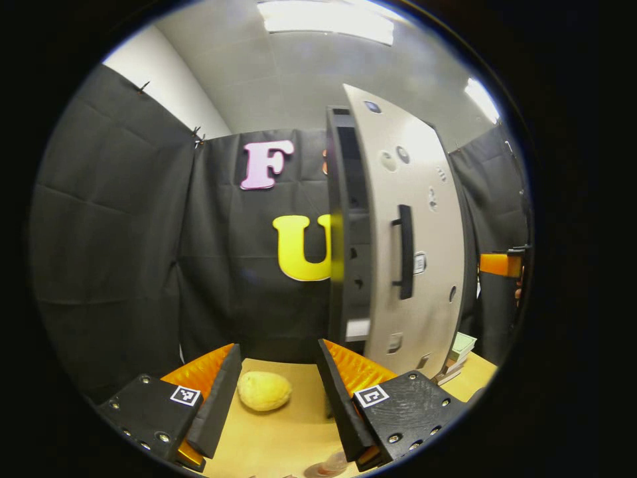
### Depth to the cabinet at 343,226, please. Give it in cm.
Approximately 47.1 cm.

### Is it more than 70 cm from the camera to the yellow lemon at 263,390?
No.

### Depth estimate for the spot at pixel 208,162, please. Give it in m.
Approximately 1.128 m.

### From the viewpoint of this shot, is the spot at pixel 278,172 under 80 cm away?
No.

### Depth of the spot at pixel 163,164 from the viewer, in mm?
Approximately 903 mm.

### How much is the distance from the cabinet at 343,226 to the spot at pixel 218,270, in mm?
Approximately 716 mm.

